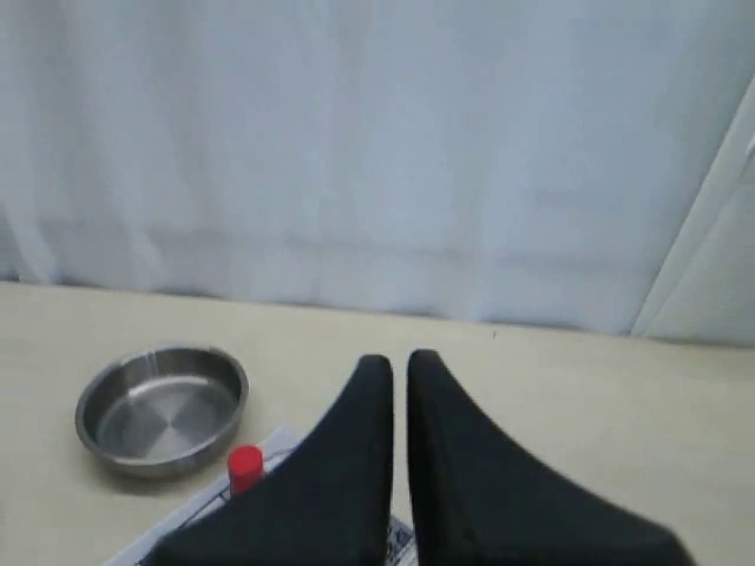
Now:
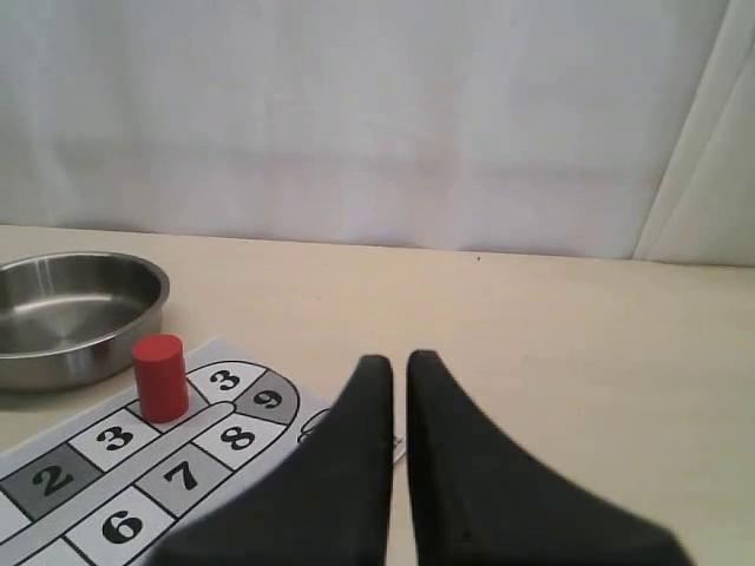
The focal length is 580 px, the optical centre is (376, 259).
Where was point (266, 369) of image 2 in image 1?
hidden
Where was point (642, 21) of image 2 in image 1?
[646, 157]
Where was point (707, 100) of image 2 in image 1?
[702, 219]
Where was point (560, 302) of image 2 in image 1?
[561, 386]
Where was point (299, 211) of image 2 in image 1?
[345, 287]
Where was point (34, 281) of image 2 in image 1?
[144, 368]
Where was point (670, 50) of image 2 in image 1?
[670, 178]
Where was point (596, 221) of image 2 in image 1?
[601, 304]
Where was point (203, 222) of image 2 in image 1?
[266, 292]
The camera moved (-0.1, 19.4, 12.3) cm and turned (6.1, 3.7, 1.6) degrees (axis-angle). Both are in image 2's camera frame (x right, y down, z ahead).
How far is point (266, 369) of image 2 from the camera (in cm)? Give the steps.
Match in image 1: hidden, so can't triangulate
Depth by eye ≈ 48.6 cm
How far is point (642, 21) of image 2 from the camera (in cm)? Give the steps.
Match in image 1: (646, 157)
Lens distortion: small
Corrected for the turn = (646, 157) rotated by (-6.1, -3.7, -1.6) degrees = (597, 215)
Disparity in y = 215 − 21 = 194 px
Pixels from centre = 215 − 259 = -44 px
Depth = (focal length × move down − pixels from centre × move ahead) / disparity = (580 × 19.4 − (-44) × 12.3) / 194 = (11252 − (-541.2)) / 194 = 11793.2 / 194 = 60.8 cm
